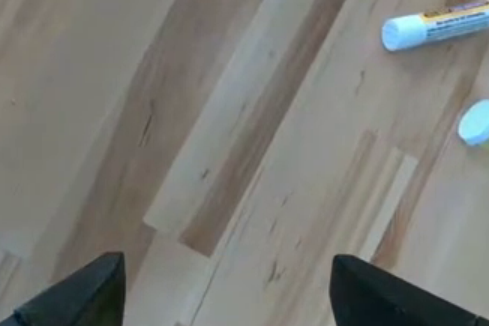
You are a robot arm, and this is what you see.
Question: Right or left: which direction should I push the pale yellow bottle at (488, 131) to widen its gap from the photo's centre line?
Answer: Right

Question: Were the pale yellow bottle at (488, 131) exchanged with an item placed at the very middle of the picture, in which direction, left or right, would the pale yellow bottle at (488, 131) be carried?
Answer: Left

